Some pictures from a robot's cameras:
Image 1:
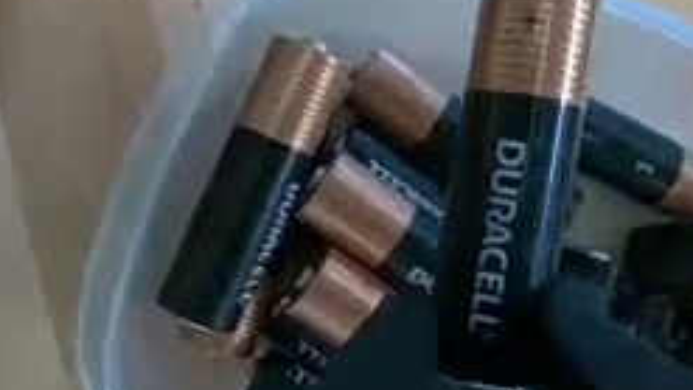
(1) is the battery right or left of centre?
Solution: Left
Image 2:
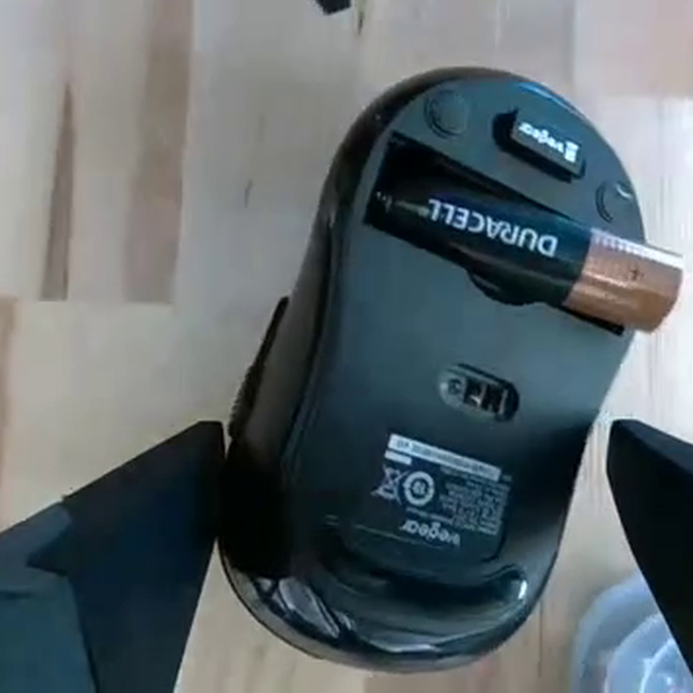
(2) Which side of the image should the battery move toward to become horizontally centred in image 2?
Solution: Left
